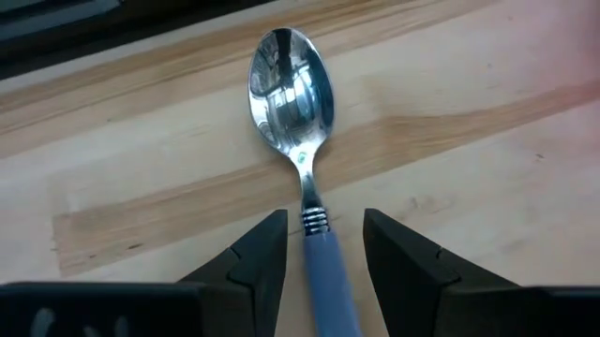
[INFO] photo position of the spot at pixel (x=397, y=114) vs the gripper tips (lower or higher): Higher.
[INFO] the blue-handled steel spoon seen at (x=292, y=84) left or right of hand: Left.
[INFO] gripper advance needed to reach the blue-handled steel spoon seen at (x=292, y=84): 0.033 m.
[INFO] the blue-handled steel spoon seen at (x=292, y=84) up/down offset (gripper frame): Up 0.046 m.
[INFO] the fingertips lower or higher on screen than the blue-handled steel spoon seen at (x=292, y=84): Lower.
